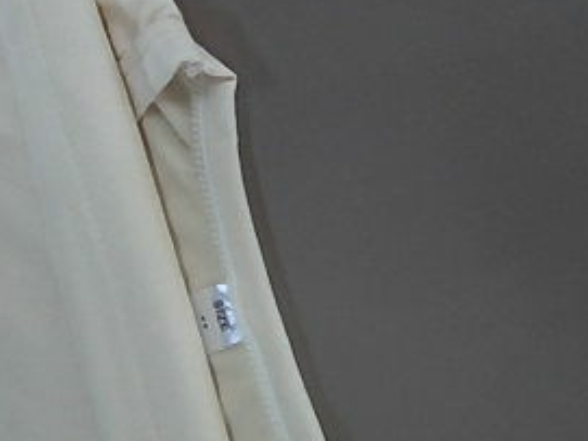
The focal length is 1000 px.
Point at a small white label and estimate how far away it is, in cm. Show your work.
Pixel: (222, 331)
Edge pixels: (209, 288), (226, 349)
Span in the image = sqrt((226 - 209)**2 + (349 - 288)**2) = 63 px
True span ~ 2.0 cm
Depth = focal length * true span / span in the image = 1000 * 2.0 / 63 = 31.7 cm
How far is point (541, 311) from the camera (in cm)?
29.3
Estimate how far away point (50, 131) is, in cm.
33.9
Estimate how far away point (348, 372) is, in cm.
31.2
